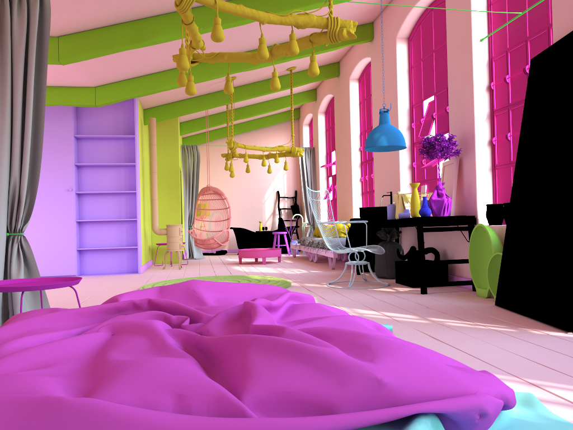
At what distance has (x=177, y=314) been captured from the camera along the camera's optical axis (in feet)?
6.86

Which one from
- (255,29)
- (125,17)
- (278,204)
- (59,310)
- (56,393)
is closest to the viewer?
(56,393)

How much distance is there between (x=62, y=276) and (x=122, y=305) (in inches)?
266

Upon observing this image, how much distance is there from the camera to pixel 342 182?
10342mm

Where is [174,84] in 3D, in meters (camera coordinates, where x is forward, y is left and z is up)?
(7.75, 1.74, 2.13)

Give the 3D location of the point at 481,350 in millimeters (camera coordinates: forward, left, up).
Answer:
(2916, -1146, -764)

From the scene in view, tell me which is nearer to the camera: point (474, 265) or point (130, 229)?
point (474, 265)

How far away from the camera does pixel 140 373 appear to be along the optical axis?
124 centimetres

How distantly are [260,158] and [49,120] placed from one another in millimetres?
4023

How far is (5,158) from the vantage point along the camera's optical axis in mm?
3770

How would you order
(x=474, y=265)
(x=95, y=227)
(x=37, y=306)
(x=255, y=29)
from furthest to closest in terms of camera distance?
(x=95, y=227), (x=255, y=29), (x=474, y=265), (x=37, y=306)

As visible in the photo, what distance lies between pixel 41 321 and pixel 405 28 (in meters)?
6.79

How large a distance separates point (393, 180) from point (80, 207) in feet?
17.2

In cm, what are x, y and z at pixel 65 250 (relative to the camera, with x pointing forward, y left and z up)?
(816, 363, -49)

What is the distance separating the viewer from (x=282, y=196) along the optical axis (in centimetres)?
1428

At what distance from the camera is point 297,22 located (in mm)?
4018

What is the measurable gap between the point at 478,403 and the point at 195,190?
36.2ft

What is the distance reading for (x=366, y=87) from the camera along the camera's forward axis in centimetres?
937

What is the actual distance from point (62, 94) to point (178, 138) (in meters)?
3.39

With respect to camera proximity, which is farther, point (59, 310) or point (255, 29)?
point (255, 29)

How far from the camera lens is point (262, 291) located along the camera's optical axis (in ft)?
8.75

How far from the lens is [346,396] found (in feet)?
4.23

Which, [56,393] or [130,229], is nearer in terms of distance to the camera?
[56,393]
